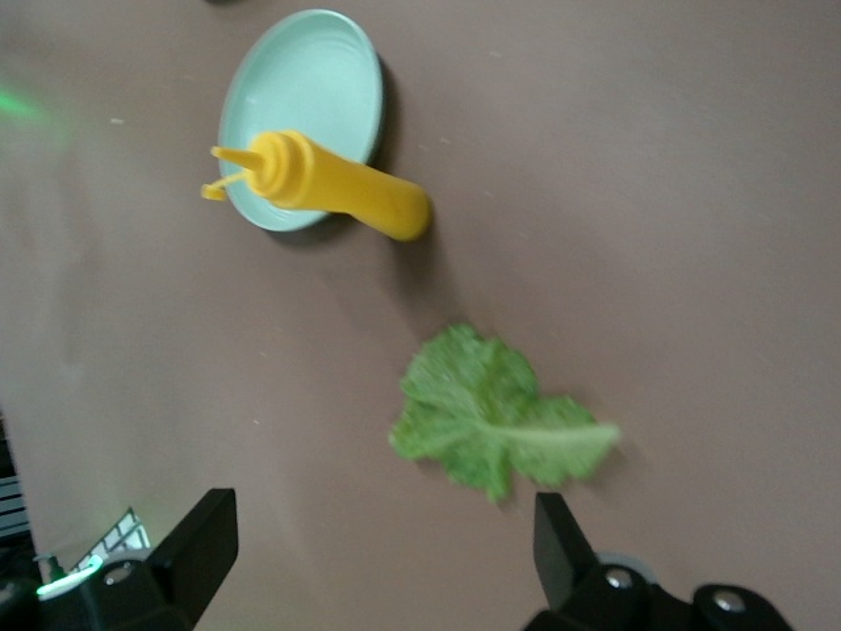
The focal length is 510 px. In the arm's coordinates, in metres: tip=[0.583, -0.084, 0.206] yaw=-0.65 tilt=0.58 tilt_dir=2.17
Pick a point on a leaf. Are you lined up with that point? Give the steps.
Leaf: at (475, 414)
Going straight down, the gripper lands at: (559, 424)
Offset right in the image ≈ -0.058 m
Offset up in the image ≈ 0.004 m
Image right, in the arm's axes = (cos(yaw), sin(yaw)) = (cos(-0.65), sin(-0.65)) = (0.796, -0.605)
Image up, in the arm's axes = (-sin(yaw), cos(yaw)) = (0.605, 0.796)
Move = offset right · image right + offset up · image up = -0.058 · (0.796, -0.605) + 0.004 · (0.605, 0.796) = (-0.044, 0.038) m
New position = tip + move = (0.583, -0.084) + (-0.044, 0.038) = (0.539, -0.046) m
Length of the move = √((-0.044)² + 0.038²) = 0.058 m
Lined up (within 0.02 m)? 0.058 ≥ 0.02, so no
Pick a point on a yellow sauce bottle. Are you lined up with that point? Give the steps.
Yellow sauce bottle: at (291, 170)
Going straight down, the gripper lands at: (559, 424)
Offset right in the image ≈ -0.112 m
Offset up in the image ≈ 0.151 m
Image right, in the arm's axes = (cos(yaw), sin(yaw)) = (cos(-0.65), sin(-0.65)) = (0.796, -0.605)
Image up, in the arm's axes = (-sin(yaw), cos(yaw)) = (0.605, 0.796)
Move = offset right · image right + offset up · image up = -0.112 · (0.796, -0.605) + 0.151 · (0.605, 0.796) = (0.002, 0.188) m
New position = tip + move = (0.583, -0.084) + (0.002, 0.188) = (0.585, 0.104) m
Length of the move = √(0.002² + 0.188²) = 0.188 m
Lined up (within 0.02 m)? 0.188 ≥ 0.02, so no
